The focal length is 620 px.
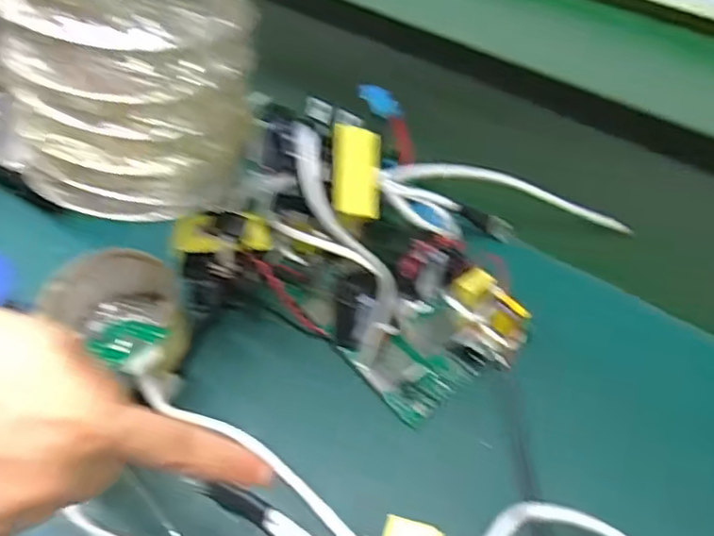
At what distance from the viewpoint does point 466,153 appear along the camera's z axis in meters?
0.970

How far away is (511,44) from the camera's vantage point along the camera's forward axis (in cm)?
90.5

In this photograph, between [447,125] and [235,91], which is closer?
[235,91]

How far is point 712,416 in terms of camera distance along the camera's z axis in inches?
15.92

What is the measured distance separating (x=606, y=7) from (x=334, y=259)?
25.34 inches

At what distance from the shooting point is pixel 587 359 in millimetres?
466

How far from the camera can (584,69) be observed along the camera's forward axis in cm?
89.6

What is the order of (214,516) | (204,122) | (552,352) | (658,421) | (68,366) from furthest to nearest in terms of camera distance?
(552,352) > (658,421) > (214,516) > (204,122) > (68,366)

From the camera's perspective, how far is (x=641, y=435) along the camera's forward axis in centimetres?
43.0

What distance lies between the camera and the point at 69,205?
0.333 meters

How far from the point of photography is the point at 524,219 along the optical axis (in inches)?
36.34

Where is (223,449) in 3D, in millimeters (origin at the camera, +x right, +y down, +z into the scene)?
(-54, 74, 253)

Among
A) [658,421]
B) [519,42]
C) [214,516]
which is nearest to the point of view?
[214,516]

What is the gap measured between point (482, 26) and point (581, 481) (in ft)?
2.254

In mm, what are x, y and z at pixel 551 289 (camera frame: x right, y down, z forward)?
(152, 17, 487)

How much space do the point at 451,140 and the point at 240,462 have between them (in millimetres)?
782

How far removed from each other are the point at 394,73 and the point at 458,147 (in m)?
0.151

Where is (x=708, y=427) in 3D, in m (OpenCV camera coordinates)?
(0.228, 0.104, 0.404)

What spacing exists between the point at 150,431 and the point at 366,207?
21.3 cm

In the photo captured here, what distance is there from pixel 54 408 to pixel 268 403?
222 mm

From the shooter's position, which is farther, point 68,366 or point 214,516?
point 214,516

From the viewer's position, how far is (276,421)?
42.0cm

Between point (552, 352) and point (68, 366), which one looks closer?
point (68, 366)
